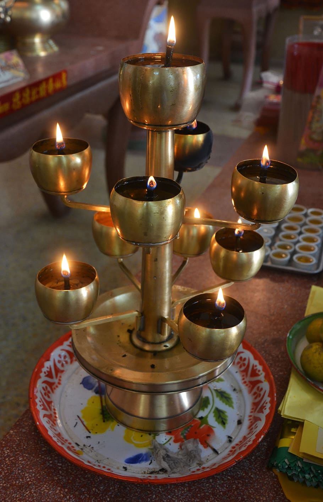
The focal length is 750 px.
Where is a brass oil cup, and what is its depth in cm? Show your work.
Pixel: (161, 89)
Endpoints: (119, 89), (204, 89)
Span in the image = 204 - 119 = 85 px
Physical span: about 9.7 cm
Distance from the camera = focal length * physical span / span in the image = 750 * 9.7 / 85 = 85.6 cm
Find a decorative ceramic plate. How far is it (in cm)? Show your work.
Pixel: (132, 449)
Endpoints: (33, 417), (271, 421)
Span in the image = sqrt((271 - 33)^2 + (421 - 417)^2) = 238 px
Physical span: about 34.8 cm
Distance from the camera = focal length * physical span / span in the image = 750 * 34.8 / 238 = 109.7 cm
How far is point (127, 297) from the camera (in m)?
1.165
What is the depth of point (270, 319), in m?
1.379
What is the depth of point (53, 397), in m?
1.144
